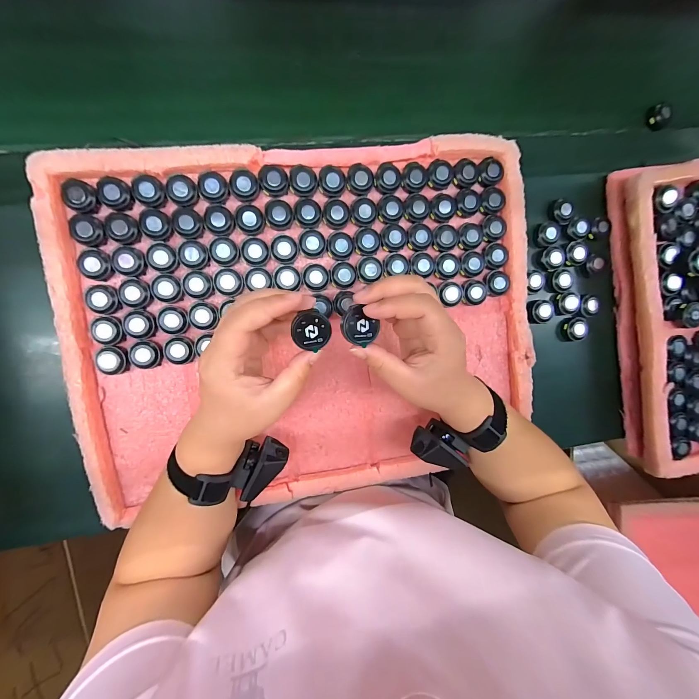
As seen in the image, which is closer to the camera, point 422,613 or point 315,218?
point 422,613

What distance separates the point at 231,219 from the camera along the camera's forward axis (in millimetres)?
310

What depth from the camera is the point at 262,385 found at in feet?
0.72

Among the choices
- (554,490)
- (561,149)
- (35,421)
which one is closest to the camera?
(554,490)

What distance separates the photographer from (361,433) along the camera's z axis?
0.36 metres

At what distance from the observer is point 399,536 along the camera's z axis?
26.6 centimetres

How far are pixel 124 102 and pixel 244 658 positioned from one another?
60.8 cm

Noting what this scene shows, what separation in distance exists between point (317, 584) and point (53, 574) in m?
0.64

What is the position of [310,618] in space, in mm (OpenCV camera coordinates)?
(-28, 192, 214)

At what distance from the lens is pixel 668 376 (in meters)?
0.37

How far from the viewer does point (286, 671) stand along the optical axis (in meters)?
0.19

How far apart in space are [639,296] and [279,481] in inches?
19.29

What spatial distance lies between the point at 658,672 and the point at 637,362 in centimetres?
34.4

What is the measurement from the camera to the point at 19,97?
356 millimetres

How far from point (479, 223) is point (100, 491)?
1.679 feet

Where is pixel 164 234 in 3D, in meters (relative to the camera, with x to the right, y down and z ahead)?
(-0.186, -0.116, 0.303)

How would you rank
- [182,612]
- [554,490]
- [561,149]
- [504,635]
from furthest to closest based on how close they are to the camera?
[561,149], [554,490], [182,612], [504,635]

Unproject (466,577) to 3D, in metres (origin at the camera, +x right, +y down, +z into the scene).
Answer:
(0.087, 0.171, 0.225)

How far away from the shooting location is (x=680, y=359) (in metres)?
0.38

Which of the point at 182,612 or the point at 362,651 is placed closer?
the point at 362,651

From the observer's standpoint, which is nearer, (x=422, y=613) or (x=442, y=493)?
(x=422, y=613)

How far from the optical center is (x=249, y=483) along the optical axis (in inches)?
11.56

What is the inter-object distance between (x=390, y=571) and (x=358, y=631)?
0.05 meters
